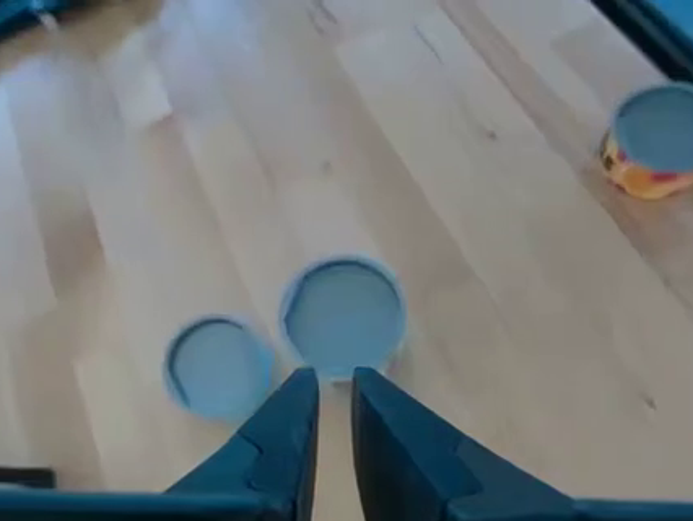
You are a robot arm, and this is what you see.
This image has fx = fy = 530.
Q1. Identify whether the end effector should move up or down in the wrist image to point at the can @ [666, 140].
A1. up

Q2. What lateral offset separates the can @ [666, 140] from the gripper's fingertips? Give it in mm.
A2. 225 mm to the right

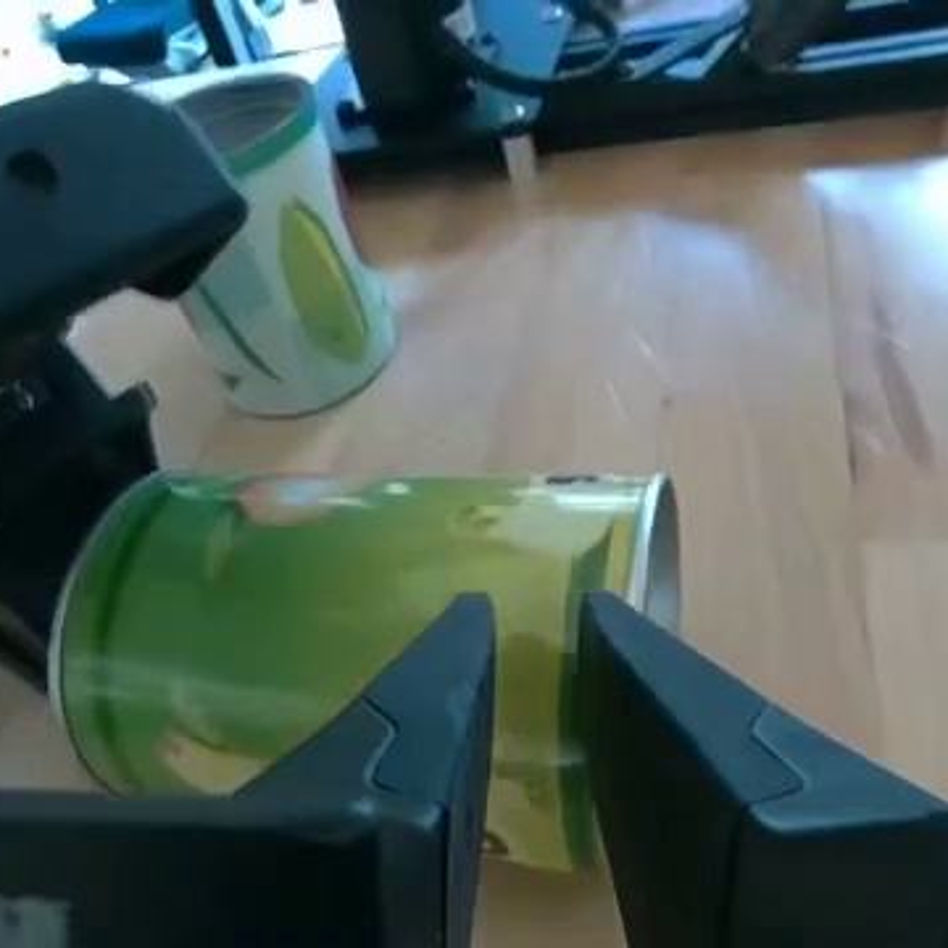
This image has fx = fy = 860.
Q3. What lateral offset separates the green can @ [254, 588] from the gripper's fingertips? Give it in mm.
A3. 41 mm to the left

